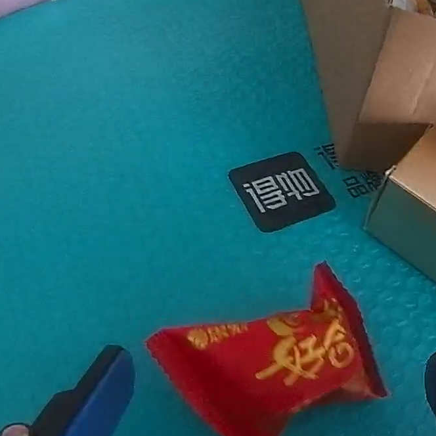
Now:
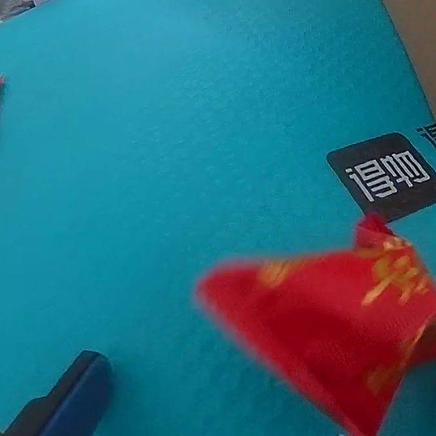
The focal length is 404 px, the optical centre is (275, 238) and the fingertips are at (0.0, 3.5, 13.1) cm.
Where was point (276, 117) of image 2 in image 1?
[192, 136]
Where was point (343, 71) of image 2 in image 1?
[258, 94]
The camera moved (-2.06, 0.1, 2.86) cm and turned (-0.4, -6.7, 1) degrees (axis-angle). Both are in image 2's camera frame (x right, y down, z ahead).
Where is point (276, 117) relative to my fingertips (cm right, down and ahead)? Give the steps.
Match in image 1: (192, 136)
Lens distortion: too large to triangulate
Depth by eye ≈ 16.7 cm
Right of the camera ≈ 0.0 cm
Down from the camera ≈ -5.2 cm
Offset = (right, down, depth) - fingertips = (0.0, -5.2, 16.7) - (0.0, 3.5, 13.1) = (0.0, -8.7, 3.6) cm
Is that point where the fingertips would close? no
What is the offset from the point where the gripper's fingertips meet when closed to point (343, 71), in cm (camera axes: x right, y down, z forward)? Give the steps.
Match in image 1: (258, 94)
Lens distortion: too large to triangulate
Depth by eye ≈ 18.5 cm
Right of the camera ≈ 3.3 cm
Down from the camera ≈ -8.2 cm
Offset = (right, down, depth) - fingertips = (3.3, -8.2, 18.5) - (0.0, 3.5, 13.1) = (3.3, -11.7, 5.4) cm
Is that point where the fingertips would close? no
